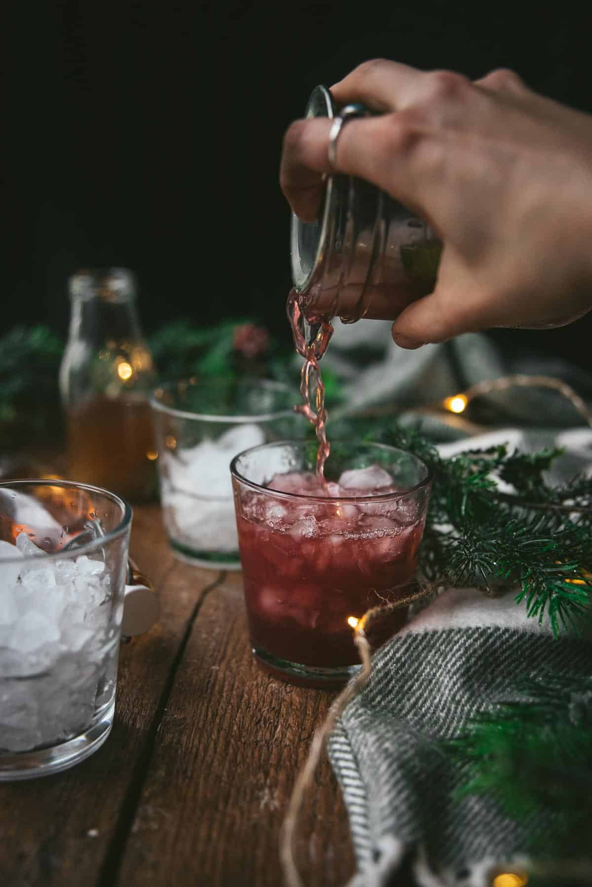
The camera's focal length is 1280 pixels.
<question>Width of the glass filled with crushed ice located at x=325, y=550 please. Use centimetres.</question>
<answer>I'd estimate 7.3 centimetres.</answer>
<question>Determine the distance from the glass rim located at x=331, y=498 to the silver ring located at x=337, y=129. Use centimetres.</question>
<answer>About 13.9 centimetres.</answer>
<question>How far away from the viewer does the glass filled with crushed ice located at x=325, y=550 sit, in centimetres?</question>
<answer>About 50.6 centimetres.</answer>
